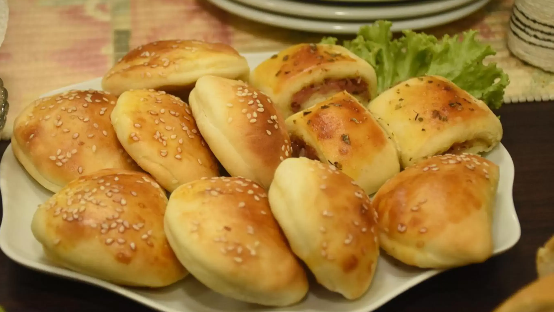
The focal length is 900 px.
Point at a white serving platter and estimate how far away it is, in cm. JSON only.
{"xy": [214, 302], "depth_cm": 52.0}
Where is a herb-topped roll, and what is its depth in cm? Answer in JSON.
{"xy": [435, 118], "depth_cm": 60.3}
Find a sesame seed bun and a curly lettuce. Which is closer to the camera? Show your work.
Sesame seed bun: at (109, 229), depth ≈ 51.7 cm
Curly lettuce: at (429, 60), depth ≈ 68.2 cm
Comparison: 51.7 < 68.2
Closer to the camera: sesame seed bun
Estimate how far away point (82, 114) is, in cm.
59.4
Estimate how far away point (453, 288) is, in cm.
53.7
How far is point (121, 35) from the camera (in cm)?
76.6
